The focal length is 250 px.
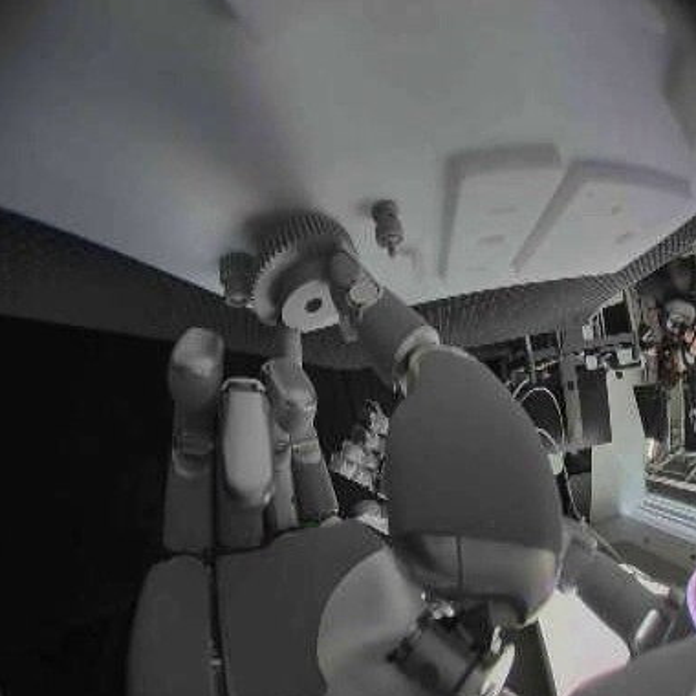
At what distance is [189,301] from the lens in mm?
176

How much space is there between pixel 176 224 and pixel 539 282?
0.322 m

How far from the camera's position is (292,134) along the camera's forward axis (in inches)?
2.95

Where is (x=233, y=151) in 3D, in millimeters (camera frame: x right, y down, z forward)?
(-41, -58, 75)

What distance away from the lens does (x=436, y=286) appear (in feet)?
0.715

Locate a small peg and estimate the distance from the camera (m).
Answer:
[389, 222], 0.112 m

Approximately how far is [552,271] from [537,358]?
3.469 ft

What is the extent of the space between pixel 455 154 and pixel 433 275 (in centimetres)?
11.3

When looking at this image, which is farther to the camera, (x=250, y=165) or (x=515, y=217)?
(x=515, y=217)

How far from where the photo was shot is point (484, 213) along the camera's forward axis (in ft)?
0.370

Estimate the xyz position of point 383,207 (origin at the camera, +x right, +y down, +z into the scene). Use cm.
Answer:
(1.7, -5.5, 11.4)

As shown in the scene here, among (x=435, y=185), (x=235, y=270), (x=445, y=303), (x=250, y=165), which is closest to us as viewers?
(x=250, y=165)

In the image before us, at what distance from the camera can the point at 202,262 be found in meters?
0.130

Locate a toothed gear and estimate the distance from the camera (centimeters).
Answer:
[301,281], 12.0 centimeters

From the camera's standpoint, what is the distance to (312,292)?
0.411 feet

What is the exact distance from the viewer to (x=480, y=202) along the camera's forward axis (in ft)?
0.346

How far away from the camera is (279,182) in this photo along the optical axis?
9.4 cm

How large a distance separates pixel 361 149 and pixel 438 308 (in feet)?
0.767

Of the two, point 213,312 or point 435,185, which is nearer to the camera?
point 435,185
